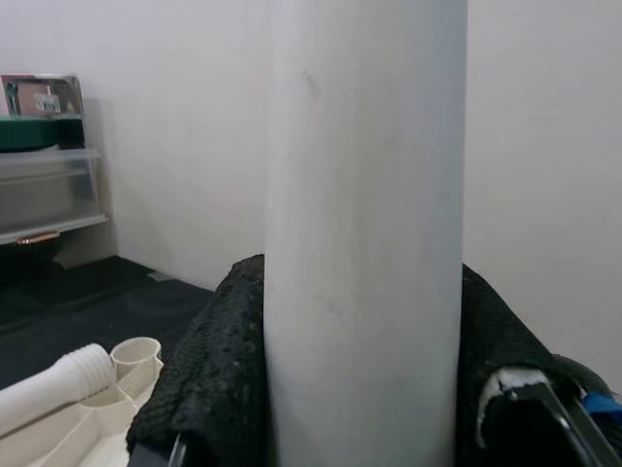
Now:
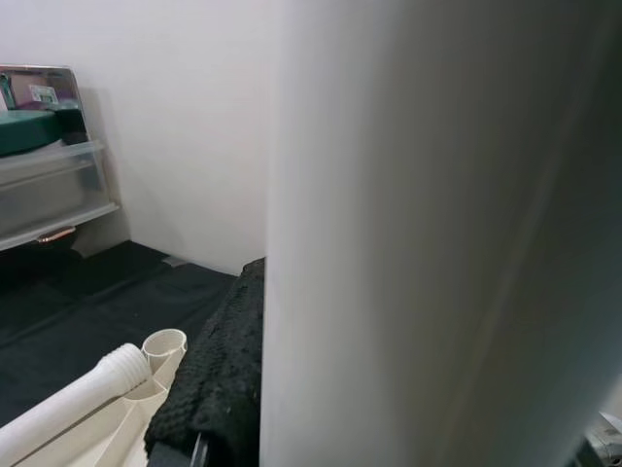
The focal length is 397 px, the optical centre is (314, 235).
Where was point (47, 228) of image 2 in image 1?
[29, 231]
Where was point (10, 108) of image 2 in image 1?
[12, 113]
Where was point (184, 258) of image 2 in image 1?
[169, 274]
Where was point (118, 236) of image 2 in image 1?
[104, 251]
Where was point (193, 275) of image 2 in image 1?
[177, 292]
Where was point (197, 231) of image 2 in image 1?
[186, 245]
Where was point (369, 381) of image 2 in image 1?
out of view
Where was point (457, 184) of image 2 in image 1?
out of view
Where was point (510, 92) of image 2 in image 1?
out of view
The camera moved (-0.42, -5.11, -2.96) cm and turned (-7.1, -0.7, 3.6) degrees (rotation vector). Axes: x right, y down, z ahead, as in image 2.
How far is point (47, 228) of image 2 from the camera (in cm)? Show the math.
In image 1: (29, 231)
Lens distortion: small
Corrected for the turn = (29, 231) rotated by (7.1, 0.7, -3.6) degrees = (33, 200)
Disparity in y = 200 - 228 = -28 px
Pixels from centre = 200 - 235 = -35 px
Depth = (focal length · move down - pixels from centre · move ahead) / disparity = (397 · (-5.11) - (-35) · (-2.96)) / (-28) = (-2028.67 - 103.6) / (-28) = -2132.27 / (-28) = 76.2 cm
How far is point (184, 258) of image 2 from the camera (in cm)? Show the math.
In image 1: (169, 274)
Lens distortion: small
Corrected for the turn = (169, 274) rotated by (7.1, 0.7, -3.6) degrees = (176, 233)
Disparity in y = 233 - 258 = -25 px
Pixels from centre = 233 - 235 = -2 px
Depth = (focal length · move down - pixels from centre · move ahead) / disparity = (397 · (-5.11) - (-2) · (-2.96)) / (-25) = (-2028.67 - 5.92) / (-25) = -2034.59 / (-25) = 81.4 cm
